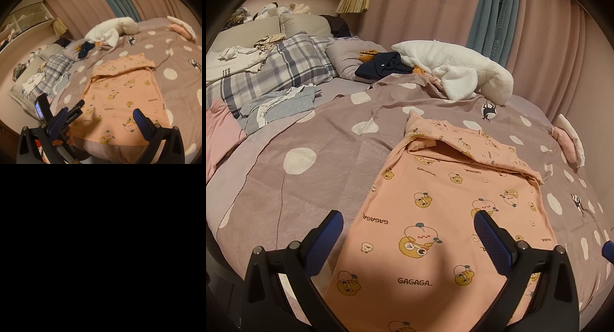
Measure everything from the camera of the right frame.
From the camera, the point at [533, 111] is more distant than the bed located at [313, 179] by sixty-three centimetres.
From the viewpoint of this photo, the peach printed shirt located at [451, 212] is twenty centimetres away.
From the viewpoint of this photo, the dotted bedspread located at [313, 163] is twenty-two centimetres away.
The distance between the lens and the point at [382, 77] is fifty-six centimetres.
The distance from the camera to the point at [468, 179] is twenty-six centimetres.
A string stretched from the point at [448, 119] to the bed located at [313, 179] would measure forty centimetres.
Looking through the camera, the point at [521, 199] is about twenty-four centimetres away.
